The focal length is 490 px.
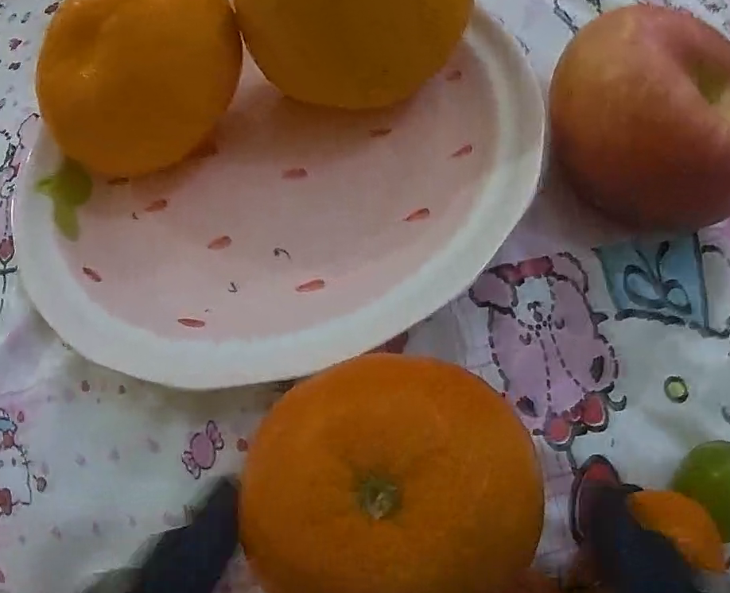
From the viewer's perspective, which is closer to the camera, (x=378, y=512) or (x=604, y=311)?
(x=378, y=512)

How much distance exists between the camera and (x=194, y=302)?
0.515 feet

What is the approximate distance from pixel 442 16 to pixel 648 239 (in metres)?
0.106

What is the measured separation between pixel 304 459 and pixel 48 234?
0.142 meters

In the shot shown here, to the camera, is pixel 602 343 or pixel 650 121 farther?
pixel 602 343

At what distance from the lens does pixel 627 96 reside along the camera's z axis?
0.386ft

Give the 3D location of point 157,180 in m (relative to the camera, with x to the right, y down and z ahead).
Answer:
(-0.083, -0.047, 0.180)

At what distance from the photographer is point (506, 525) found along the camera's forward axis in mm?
74

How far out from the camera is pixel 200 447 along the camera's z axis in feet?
0.470

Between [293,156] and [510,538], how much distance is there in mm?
152

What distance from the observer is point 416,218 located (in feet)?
0.539

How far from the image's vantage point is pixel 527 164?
0.478 feet

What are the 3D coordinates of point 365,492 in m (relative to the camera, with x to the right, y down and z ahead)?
(0.000, 0.031, 0.074)

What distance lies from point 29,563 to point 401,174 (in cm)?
19.8

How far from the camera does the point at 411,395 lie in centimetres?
8.4

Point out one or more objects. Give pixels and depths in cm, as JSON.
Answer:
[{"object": "green fruit", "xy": [722, 488], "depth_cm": 10.6}, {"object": "plate", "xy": [359, 228], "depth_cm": 16.8}, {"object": "apple", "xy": [662, 114], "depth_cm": 11.3}, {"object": "big orange", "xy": [392, 504], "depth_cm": 7.3}]

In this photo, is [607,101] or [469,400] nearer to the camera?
[469,400]

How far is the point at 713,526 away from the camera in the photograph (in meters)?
0.097
